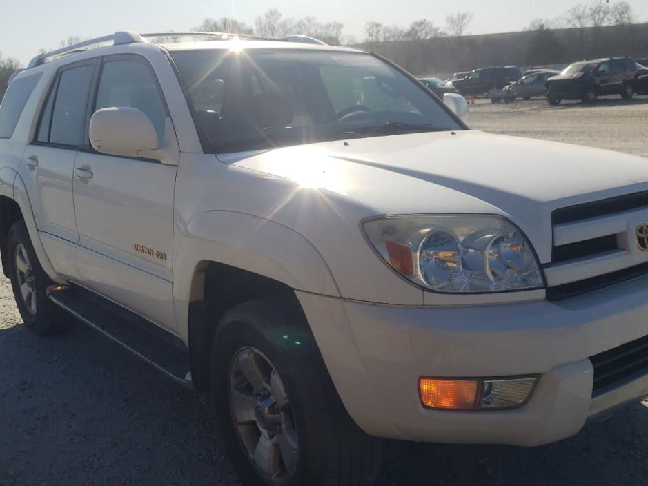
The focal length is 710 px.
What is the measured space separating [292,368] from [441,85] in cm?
3312

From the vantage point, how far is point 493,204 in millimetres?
2419

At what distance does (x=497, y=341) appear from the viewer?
218 cm

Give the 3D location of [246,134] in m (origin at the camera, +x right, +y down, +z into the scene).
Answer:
(-0.36, -0.50, 3.33)

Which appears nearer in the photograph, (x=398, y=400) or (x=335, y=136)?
(x=398, y=400)

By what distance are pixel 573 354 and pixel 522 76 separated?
4343 centimetres

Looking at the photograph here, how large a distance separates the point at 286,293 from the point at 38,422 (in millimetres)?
2005

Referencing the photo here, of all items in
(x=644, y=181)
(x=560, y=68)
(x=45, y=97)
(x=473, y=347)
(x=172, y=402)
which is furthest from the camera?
(x=560, y=68)

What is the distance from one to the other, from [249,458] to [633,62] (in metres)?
33.0

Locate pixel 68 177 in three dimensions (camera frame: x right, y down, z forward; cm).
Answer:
(-151, -39, 421)

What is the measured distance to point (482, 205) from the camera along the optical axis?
2.41 metres

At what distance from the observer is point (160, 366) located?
330 cm

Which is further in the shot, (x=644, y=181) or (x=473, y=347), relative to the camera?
(x=644, y=181)

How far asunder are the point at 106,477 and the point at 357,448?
1.39m

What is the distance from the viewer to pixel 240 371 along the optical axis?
2.93 meters

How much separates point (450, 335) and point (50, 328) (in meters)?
3.86

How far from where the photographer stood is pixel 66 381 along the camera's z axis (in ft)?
14.6

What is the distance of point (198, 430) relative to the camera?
3.70 m

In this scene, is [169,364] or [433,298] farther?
[169,364]

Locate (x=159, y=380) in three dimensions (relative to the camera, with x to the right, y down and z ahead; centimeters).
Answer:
(-103, 86, 438)

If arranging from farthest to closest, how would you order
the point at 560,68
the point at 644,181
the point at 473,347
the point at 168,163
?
the point at 560,68 → the point at 168,163 → the point at 644,181 → the point at 473,347

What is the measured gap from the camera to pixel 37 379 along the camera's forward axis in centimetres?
452

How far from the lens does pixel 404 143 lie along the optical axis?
133 inches
